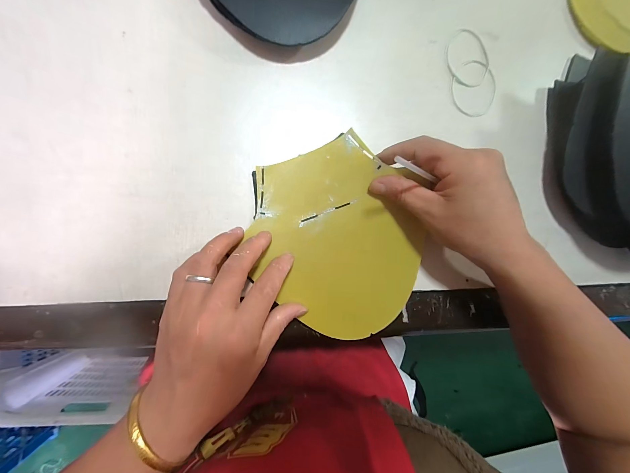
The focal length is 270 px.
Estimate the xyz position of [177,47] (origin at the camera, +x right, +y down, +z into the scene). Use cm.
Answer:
(-12.4, -17.0, 24.3)

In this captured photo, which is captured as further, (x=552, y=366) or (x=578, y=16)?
(x=578, y=16)

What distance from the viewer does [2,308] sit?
222 millimetres

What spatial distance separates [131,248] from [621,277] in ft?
1.593

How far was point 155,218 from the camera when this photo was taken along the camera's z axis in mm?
239

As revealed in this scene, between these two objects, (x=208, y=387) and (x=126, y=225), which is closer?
(x=208, y=387)

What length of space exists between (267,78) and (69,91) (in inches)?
6.74

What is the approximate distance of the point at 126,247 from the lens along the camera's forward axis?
0.772 ft

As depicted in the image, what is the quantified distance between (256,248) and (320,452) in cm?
14.5

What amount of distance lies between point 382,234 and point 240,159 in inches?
5.85

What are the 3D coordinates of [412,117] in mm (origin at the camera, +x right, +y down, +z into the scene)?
(98, -120, 273)

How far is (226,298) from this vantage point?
192 millimetres

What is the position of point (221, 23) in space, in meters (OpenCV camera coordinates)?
(-0.086, -0.194, 0.246)

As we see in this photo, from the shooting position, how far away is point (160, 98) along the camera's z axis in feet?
0.797

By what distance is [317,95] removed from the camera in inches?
10.21

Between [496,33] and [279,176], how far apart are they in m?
0.274

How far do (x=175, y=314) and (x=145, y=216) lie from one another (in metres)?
0.100

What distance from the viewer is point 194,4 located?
24.4cm

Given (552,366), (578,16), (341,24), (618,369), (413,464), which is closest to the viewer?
(413,464)

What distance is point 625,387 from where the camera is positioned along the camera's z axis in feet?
0.662

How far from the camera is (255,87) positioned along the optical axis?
25.0 centimetres

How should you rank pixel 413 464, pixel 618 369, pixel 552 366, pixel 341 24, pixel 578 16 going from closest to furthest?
pixel 413 464 → pixel 618 369 → pixel 552 366 → pixel 341 24 → pixel 578 16
